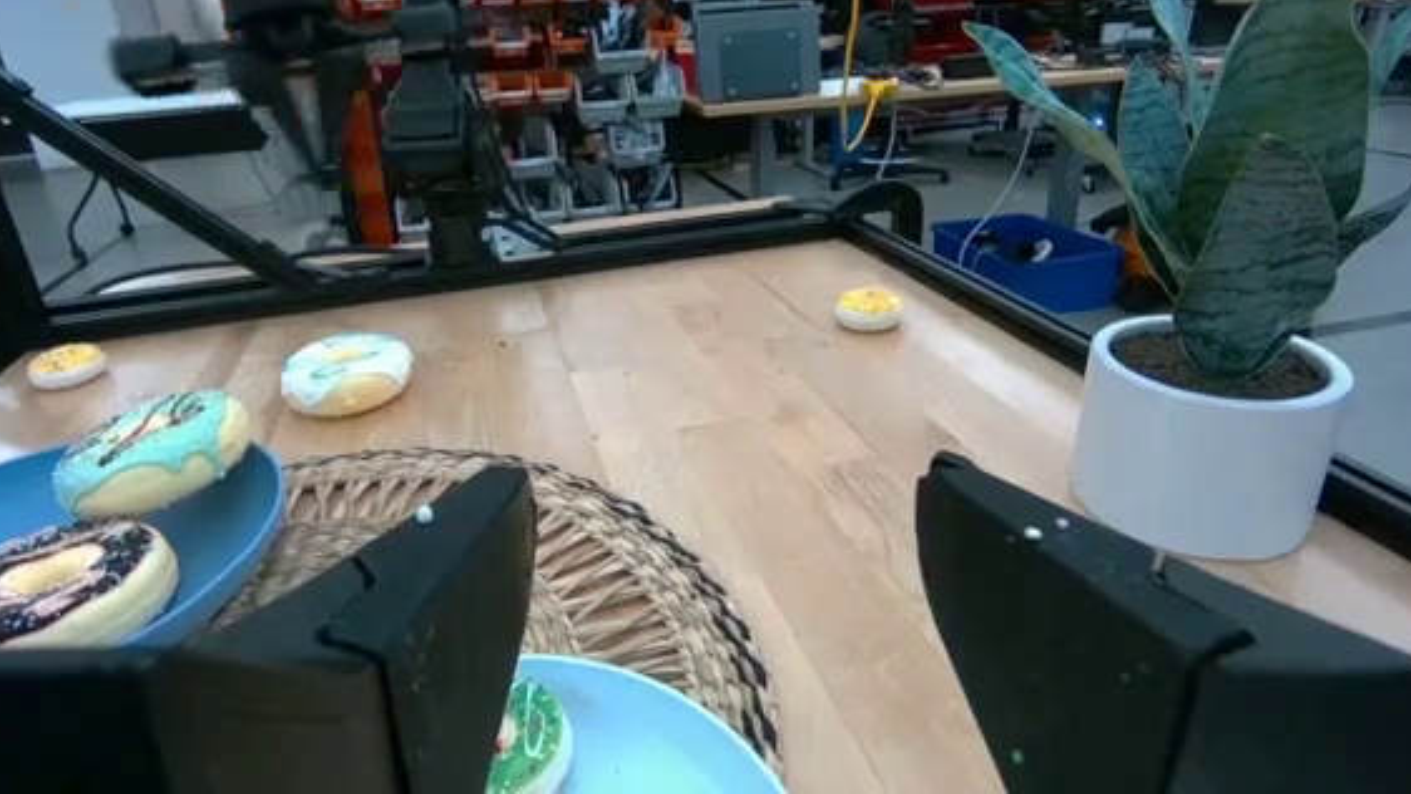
1. need width of the cream donut located at column 350, row 370
Give it in millimetres.
80 mm
2. Which has the lower depth value, the cream donut located at column 350, row 370 or the plant pot located at column 1198, row 466?
the plant pot
3. How far is the teal donut located at column 166, row 430 from where the picture was taken? Give it in millimetres.
361 mm
